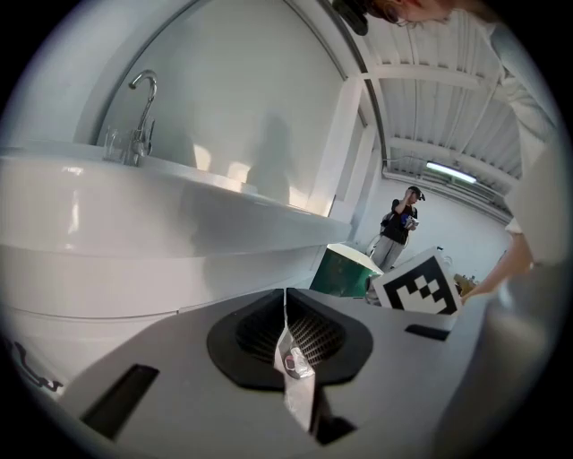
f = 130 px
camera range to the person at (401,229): 120.2cm
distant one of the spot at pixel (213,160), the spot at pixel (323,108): the spot at pixel (323,108)
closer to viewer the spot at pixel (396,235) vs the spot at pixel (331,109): the spot at pixel (331,109)
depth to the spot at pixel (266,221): 10.3cm
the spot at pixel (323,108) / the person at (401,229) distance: 146.9cm
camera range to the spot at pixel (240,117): 57.1cm
